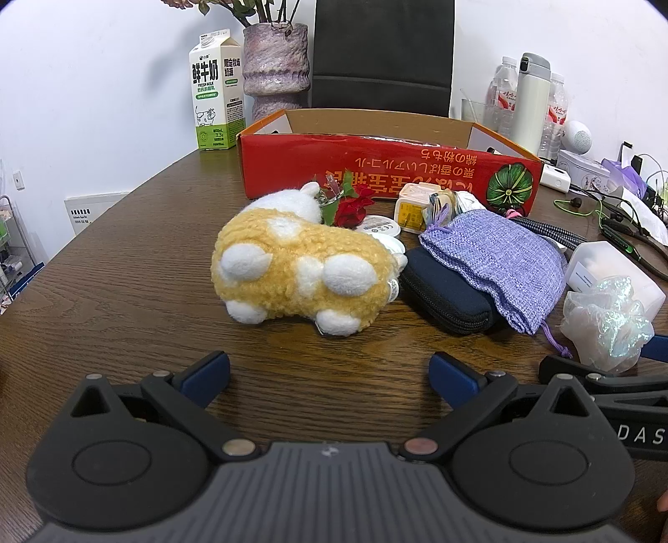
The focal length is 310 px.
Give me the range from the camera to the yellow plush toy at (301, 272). 15.0cm
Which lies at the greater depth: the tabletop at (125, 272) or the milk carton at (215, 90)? the milk carton
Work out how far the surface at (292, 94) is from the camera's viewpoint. 51.4cm
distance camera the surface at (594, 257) 18.2cm
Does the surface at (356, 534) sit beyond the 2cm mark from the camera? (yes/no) yes
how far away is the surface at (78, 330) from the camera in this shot 16.7cm
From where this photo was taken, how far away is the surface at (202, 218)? 29.2cm
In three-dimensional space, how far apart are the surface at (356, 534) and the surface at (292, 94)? 62.2cm
